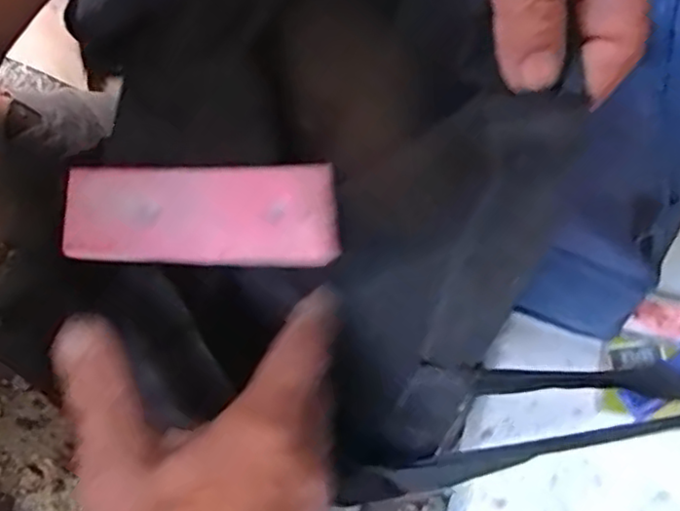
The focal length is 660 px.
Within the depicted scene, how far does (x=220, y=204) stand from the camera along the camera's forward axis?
0.35 m

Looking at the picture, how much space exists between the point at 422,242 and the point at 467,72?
0.08 metres

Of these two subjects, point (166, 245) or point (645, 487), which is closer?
point (166, 245)

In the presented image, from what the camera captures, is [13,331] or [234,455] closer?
[234,455]

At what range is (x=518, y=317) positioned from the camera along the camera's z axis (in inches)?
18.67

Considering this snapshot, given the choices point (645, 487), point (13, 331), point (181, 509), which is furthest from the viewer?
point (13, 331)

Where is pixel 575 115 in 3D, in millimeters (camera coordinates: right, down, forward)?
(85, -51, 239)

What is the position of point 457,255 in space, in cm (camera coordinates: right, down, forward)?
(5.2, 0.0, 29.4)

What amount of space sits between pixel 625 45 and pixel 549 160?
0.05 m

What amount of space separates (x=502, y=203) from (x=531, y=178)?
0.69 inches

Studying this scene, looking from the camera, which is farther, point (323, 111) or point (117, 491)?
point (323, 111)

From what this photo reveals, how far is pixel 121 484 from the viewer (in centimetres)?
23.1

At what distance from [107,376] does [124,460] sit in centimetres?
3.5

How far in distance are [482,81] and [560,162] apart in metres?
0.04

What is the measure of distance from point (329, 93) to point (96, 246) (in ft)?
0.47

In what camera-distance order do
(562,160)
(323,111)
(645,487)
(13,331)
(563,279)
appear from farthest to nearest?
1. (13,331)
2. (645,487)
3. (563,279)
4. (323,111)
5. (562,160)

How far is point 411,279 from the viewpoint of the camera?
1.023ft

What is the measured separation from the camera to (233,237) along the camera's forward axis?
13.53 inches

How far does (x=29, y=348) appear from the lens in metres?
0.51

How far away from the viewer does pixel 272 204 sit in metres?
0.35

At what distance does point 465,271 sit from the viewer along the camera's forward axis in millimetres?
296

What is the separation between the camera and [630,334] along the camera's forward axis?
1.516ft

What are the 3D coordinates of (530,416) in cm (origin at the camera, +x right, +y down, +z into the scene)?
(13.5, 11.5, 46.9)
